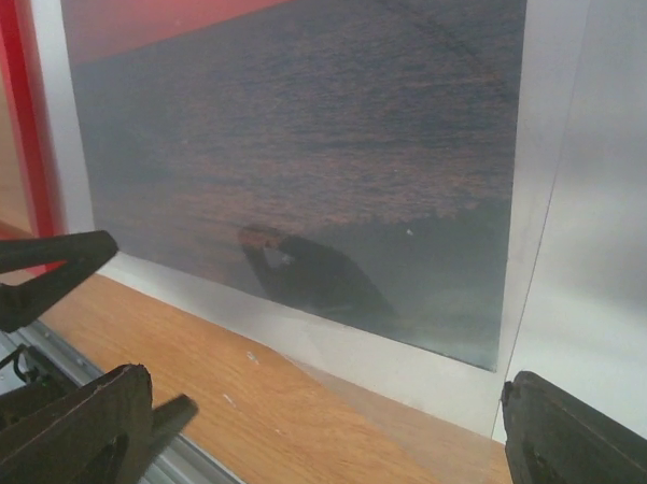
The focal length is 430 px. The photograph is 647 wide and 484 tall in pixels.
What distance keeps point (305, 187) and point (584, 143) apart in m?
0.106

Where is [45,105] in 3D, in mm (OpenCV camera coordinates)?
(-233, -114, 352)

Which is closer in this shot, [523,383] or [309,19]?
[523,383]

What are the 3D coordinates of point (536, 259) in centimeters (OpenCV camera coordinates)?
(6.6, 0.5, 12.9)

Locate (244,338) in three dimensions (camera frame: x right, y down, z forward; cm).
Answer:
(-4.4, 5.4, 23.8)

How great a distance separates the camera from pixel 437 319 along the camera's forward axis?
157 millimetres

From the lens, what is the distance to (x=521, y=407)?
0.281 feet

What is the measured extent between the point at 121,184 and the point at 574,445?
0.982 feet

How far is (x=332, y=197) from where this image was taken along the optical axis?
0.579ft

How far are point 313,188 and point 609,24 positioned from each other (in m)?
0.113

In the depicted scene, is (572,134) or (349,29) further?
(349,29)

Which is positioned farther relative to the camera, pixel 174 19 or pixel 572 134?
pixel 174 19

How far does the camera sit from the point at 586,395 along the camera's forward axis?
0.421 ft

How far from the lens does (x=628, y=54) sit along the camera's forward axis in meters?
0.105

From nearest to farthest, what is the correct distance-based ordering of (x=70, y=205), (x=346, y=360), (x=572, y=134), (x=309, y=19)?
(x=572, y=134) → (x=309, y=19) → (x=346, y=360) → (x=70, y=205)

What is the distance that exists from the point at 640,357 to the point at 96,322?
0.401 meters

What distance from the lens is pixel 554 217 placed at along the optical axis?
12.4 cm

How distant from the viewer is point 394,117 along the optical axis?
150mm

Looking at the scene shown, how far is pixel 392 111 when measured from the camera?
0.151m

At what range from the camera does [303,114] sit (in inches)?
6.98

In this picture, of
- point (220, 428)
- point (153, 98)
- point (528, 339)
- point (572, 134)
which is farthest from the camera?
point (220, 428)

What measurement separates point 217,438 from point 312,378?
120 millimetres

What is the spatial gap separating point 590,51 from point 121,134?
0.873 feet
